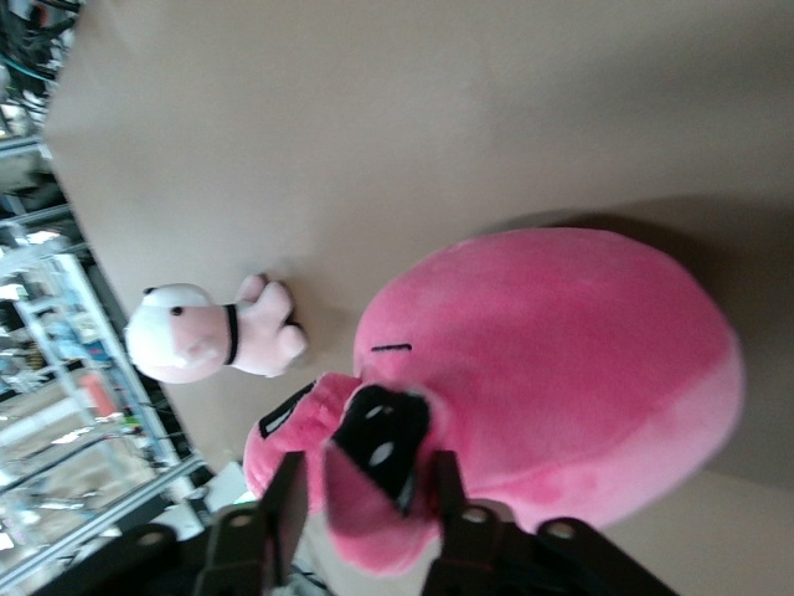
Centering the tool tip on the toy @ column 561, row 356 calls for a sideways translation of 7.0cm right.
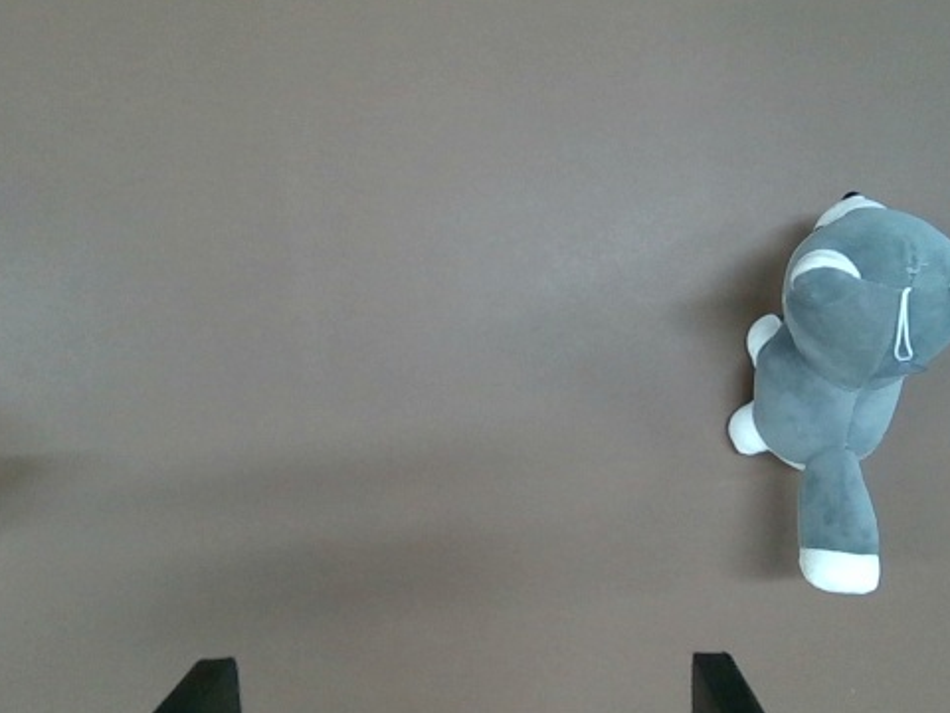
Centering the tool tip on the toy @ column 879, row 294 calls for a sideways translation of 23.7cm right.
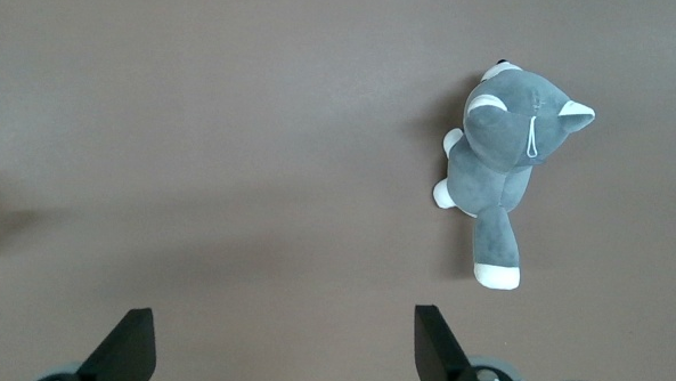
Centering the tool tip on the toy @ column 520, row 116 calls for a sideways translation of 23.7cm right.
